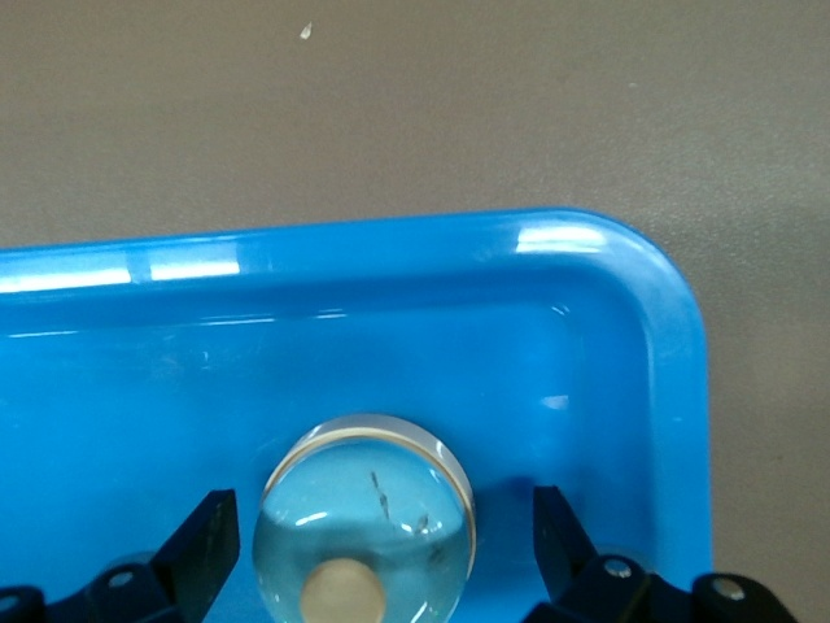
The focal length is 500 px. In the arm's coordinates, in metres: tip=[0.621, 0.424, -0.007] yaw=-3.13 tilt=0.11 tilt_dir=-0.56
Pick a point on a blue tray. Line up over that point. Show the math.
Blue tray: pixel (534, 336)
Going straight down, the gripper lands at: (384, 496)
Gap right in the picture ≈ 0.048 m
Gap up in the picture ≈ 0.053 m
Picture right, in the arm's axes = (cos(yaw), sin(yaw)) = (cos(-3.13), sin(-3.13)) = (-1.000, -0.012)
Picture up, in the arm's axes = (-sin(yaw), cos(yaw)) = (0.012, -1.000)
Move = gap right * picture right + gap up * picture up = 0.048 * (-1.000, -0.012) + 0.053 * (0.012, -1.000) = (-0.047, -0.054) m
New position = tip + move = (0.621, 0.424) + (-0.047, -0.054) = (0.574, 0.370) m
Length of the move = sqrt((-0.047)^2 + (-0.054)^2) = 0.072 m
Lined up to begin with (within 0.02 m)? 0.072 >= 0.02, so no
